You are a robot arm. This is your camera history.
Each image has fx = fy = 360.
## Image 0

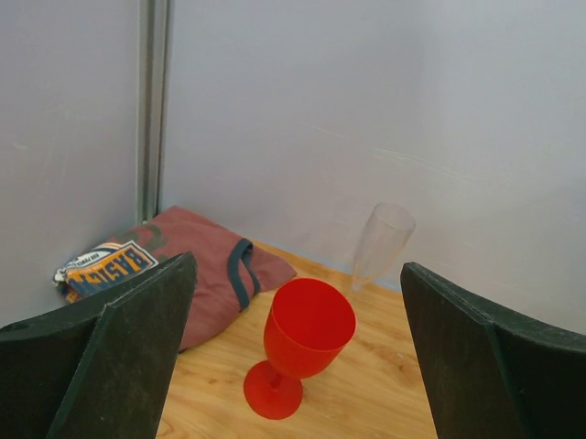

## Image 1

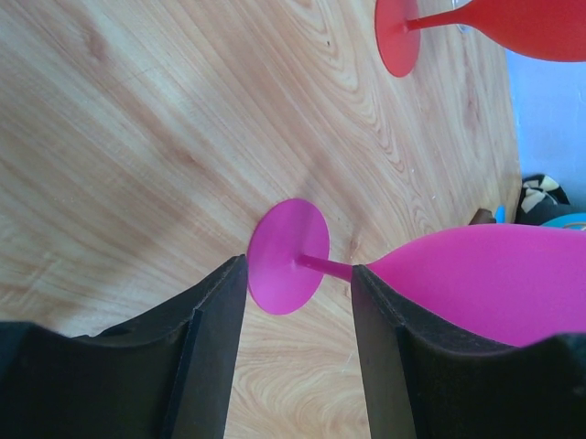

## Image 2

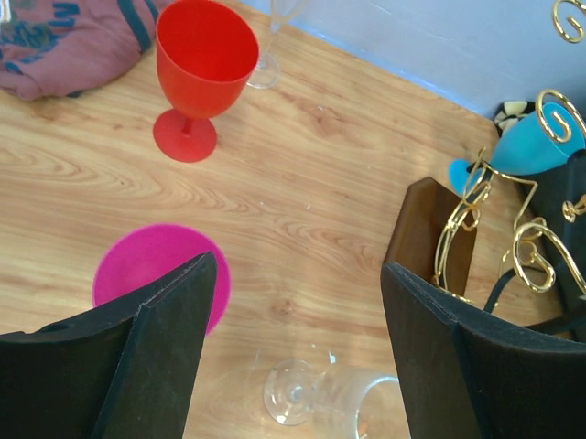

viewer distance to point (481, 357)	6.8 centimetres.
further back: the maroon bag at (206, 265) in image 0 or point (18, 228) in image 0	The maroon bag at (206, 265) in image 0.
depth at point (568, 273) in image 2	56.3 centimetres.
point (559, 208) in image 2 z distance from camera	56.5 centimetres.
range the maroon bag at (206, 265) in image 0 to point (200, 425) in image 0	21.1 centimetres.
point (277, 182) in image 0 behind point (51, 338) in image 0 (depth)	50.8 centimetres.
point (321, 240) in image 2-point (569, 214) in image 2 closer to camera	Point (569, 214) in image 2.
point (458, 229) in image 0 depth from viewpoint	55.8 centimetres.
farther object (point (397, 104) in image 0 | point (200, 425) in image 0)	Point (397, 104) in image 0.
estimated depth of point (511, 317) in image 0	8.9 centimetres.
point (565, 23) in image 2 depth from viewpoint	50.9 centimetres.
